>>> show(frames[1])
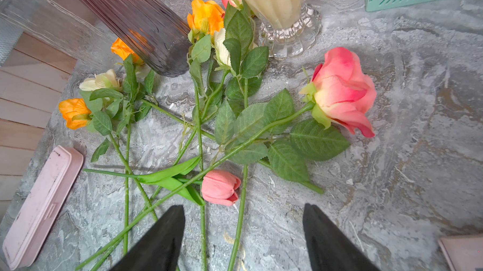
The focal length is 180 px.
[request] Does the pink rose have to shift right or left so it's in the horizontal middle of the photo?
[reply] left
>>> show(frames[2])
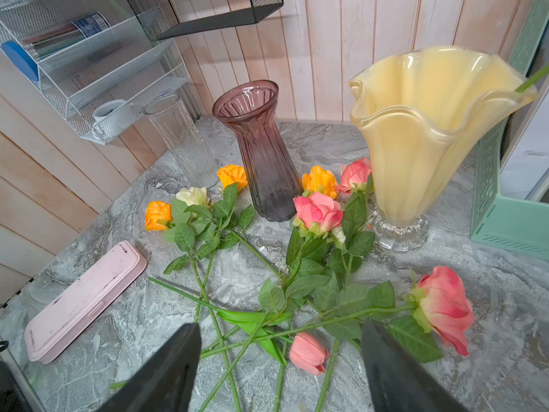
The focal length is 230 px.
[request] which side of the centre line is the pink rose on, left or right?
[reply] right
